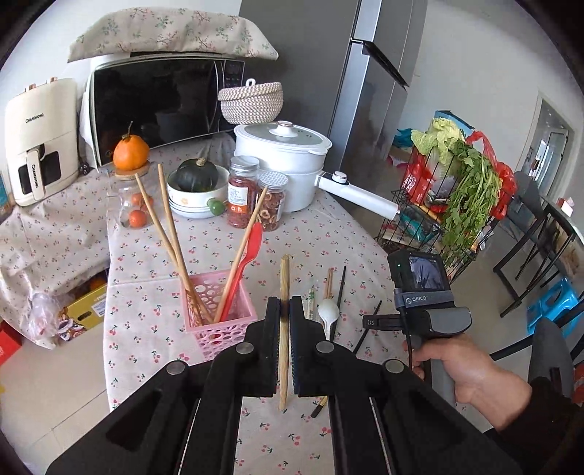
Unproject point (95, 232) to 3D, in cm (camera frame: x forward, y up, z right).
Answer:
(45.3, 4.0, -52.7)

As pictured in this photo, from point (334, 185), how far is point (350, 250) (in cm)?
15.8

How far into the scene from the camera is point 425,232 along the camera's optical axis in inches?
21.17

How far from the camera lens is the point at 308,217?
56.7 cm

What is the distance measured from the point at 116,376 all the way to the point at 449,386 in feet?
1.364

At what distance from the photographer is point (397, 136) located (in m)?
2.299

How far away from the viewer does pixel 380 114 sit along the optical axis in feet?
2.661

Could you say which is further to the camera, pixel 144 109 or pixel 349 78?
pixel 349 78

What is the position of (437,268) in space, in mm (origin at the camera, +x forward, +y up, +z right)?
(246, -29, 201)

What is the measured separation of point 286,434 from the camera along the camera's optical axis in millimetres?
207

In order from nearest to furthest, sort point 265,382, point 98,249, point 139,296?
point 265,382, point 139,296, point 98,249

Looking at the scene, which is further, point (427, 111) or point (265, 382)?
point (427, 111)

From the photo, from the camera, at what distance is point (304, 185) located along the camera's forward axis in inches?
19.92

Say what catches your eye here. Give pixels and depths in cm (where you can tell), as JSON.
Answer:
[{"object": "red spatula", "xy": [252, 244], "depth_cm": 26.3}, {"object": "wooden chopstick", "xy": [284, 288]}, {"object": "squash", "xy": [193, 182], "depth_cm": 44.3}, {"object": "pink utensil basket", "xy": [222, 329], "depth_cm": 22.6}, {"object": "microwave", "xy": [160, 106], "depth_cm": 42.3}, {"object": "white pot", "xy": [285, 160], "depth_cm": 44.1}]

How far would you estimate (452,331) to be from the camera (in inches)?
6.78

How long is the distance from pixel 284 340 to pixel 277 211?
368 millimetres

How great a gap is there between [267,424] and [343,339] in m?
0.178

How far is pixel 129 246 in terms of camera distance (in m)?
0.379
